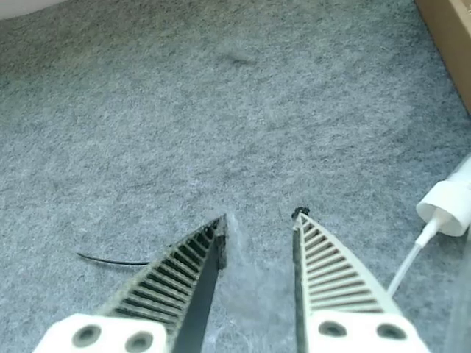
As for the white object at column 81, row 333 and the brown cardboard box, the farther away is the brown cardboard box.
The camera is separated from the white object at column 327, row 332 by 7.7 cm.
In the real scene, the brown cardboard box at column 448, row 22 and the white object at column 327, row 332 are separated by 19.7 cm, point to point.
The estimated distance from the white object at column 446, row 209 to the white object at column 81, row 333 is 15.6 cm.
